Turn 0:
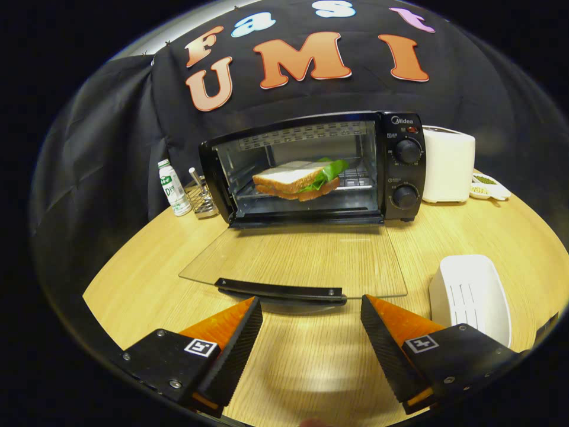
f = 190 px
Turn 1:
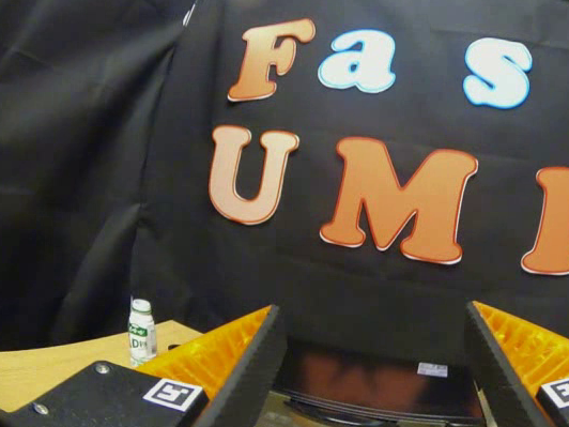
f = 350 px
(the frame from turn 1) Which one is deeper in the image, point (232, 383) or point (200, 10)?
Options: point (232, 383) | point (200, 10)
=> point (200, 10)
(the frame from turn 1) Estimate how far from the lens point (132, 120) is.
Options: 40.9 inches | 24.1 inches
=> 40.9 inches
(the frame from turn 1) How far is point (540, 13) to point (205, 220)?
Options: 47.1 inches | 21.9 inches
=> 47.1 inches
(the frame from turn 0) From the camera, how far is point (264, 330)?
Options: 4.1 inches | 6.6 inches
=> 6.6 inches
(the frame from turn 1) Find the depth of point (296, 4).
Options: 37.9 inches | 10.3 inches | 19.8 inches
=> 37.9 inches
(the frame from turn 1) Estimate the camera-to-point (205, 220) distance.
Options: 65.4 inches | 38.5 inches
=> 38.5 inches
